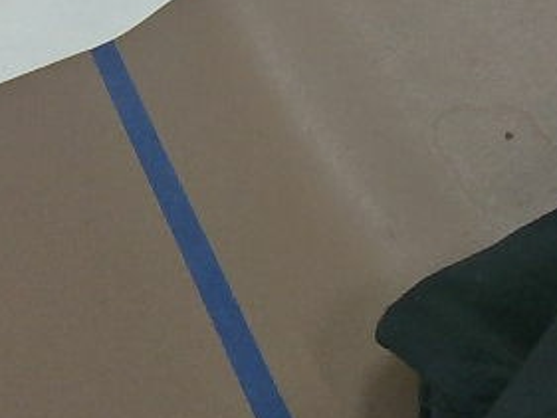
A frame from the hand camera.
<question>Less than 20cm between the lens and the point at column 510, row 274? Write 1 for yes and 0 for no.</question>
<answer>0</answer>
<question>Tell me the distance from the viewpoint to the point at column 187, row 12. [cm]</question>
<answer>37.6cm.</answer>
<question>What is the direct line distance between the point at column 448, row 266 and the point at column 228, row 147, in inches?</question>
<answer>3.8in.</answer>
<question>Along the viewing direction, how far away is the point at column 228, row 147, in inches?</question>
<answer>13.6in.</answer>
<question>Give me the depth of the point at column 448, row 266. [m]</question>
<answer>0.301m.</answer>
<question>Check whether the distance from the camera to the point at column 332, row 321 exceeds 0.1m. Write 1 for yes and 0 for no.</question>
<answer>1</answer>
